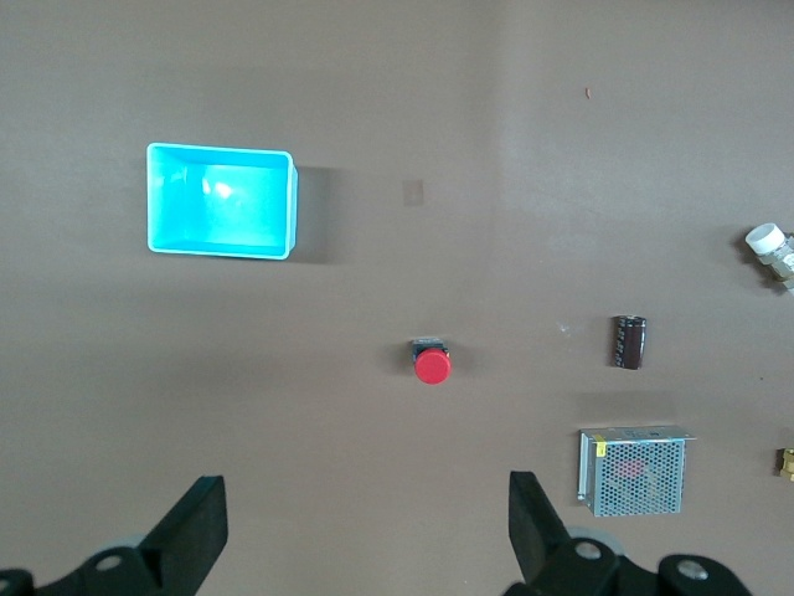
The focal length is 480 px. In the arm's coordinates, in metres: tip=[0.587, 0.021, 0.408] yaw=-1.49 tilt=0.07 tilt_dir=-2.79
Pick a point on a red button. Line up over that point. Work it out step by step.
Red button: at (434, 365)
Where the gripper would land: (385, 300)
Error right in the image ≈ 0.052 m
Error up in the image ≈ -0.062 m
Image right, in the arm's axes = (cos(yaw), sin(yaw)) = (cos(-1.49), sin(-1.49)) = (0.081, -0.997)
Image up, in the arm's axes = (-sin(yaw), cos(yaw)) = (0.997, 0.081)
Move = error right × image right + error up × image up = 0.052 × (0.081, -0.997) + (-0.062) × (0.997, 0.081) = (-0.058, -0.057) m
Goal = tip + move = (0.587, 0.021) + (-0.058, -0.057) = (0.529, -0.036) m
Distance to move = √((-0.058)² + (-0.057)²) = 0.081 m
Already lined up (within 0.02 m)? 0.081 ≥ 0.02, so no
